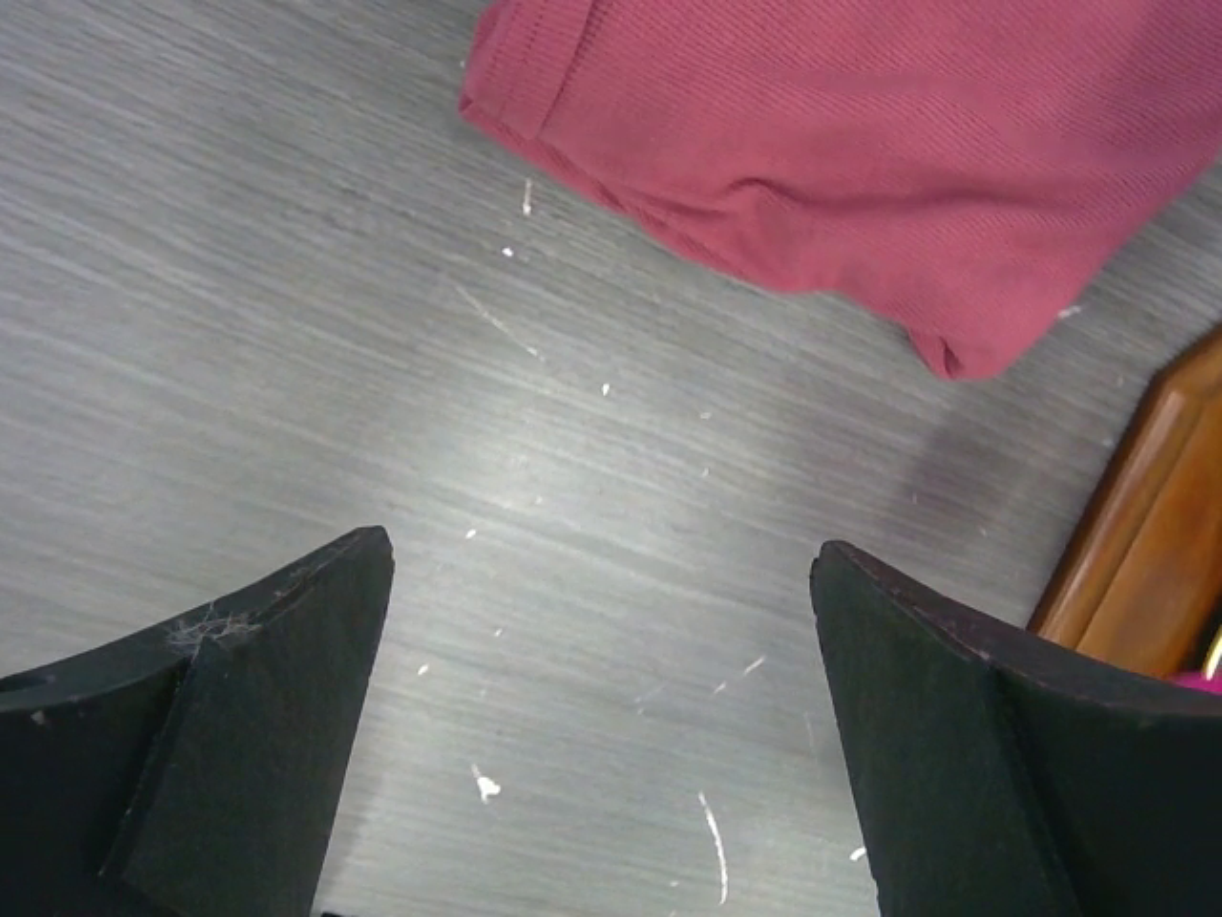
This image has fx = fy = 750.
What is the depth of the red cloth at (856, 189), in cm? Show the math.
Actual size ≈ 18.0 cm
Endpoints: (573, 189), (1182, 189)
Apparent size = 1182 - 573 = 609 px
Depth = focal length · actual size / apparent size = 750 · 18.0 / 609 = 22.2 cm
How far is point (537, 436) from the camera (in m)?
0.262
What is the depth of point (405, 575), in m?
0.280
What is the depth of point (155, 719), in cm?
7.2
